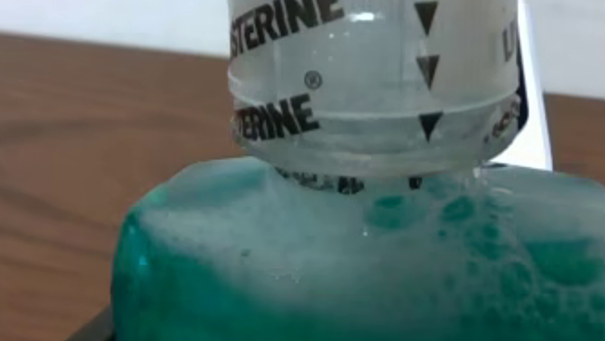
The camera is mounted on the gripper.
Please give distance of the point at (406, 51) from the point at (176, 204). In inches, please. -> 1.3 inches.
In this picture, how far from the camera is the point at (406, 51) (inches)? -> 2.5 inches.
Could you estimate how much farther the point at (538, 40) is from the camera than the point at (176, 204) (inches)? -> 9.5 inches.
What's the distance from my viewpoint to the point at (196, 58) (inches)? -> 13.8 inches.
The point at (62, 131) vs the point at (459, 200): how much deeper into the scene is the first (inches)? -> 9.1 inches.
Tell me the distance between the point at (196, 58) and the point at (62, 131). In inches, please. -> 3.5 inches.
